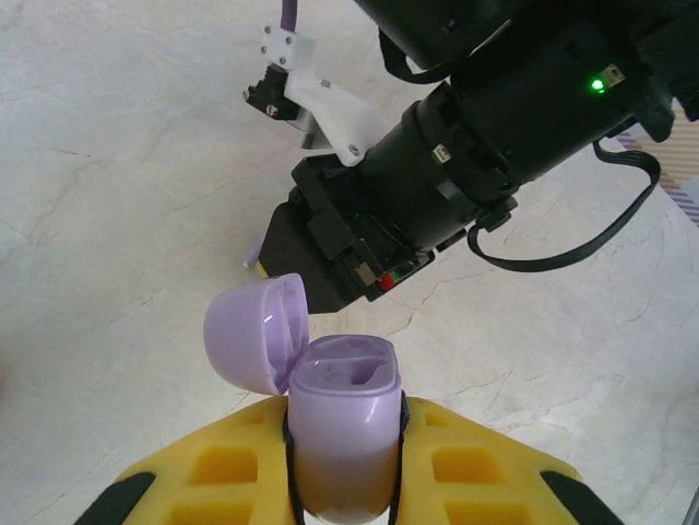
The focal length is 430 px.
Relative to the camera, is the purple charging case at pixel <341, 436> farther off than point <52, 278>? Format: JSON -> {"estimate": false}
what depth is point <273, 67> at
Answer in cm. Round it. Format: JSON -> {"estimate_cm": 21}
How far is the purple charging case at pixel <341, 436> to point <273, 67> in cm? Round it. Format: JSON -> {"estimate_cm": 19}
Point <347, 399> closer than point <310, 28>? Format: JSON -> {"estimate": true}
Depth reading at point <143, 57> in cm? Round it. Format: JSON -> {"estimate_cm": 33}
